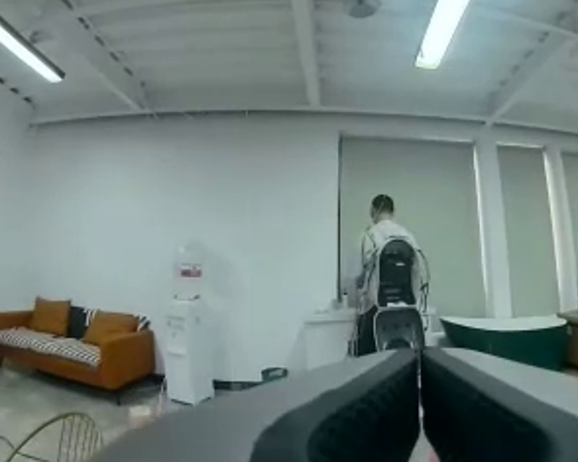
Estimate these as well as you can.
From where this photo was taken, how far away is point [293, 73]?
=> 2577 mm
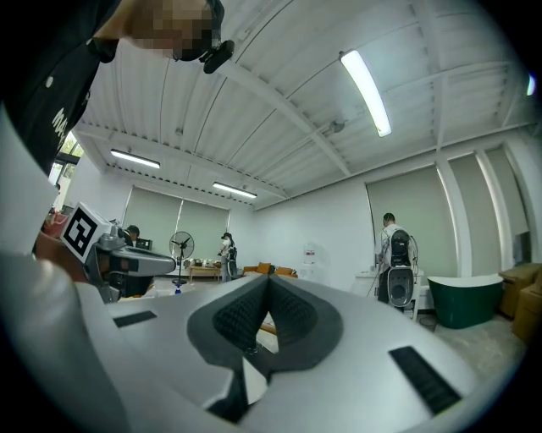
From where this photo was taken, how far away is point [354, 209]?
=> 2382 mm
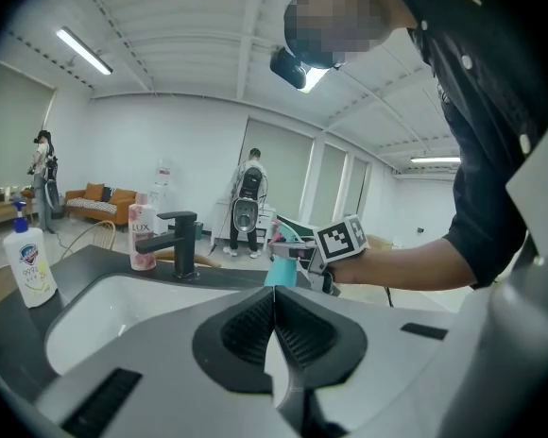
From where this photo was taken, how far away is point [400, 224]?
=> 3725 mm
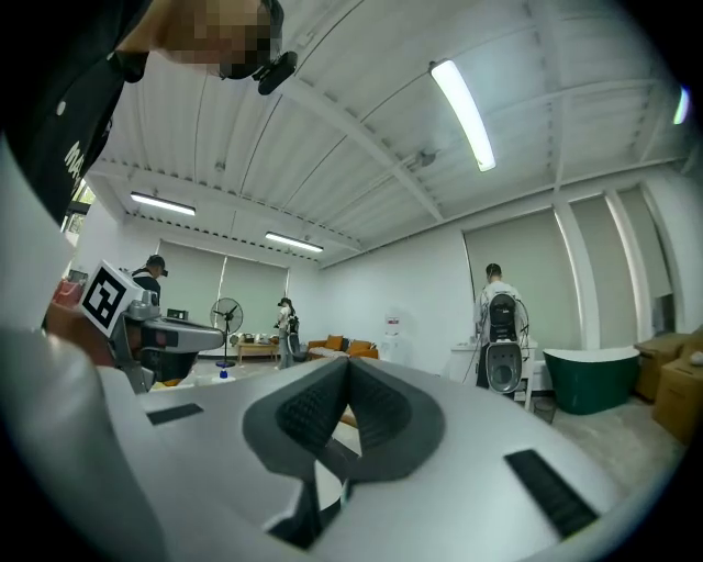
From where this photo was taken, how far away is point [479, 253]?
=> 2192 mm
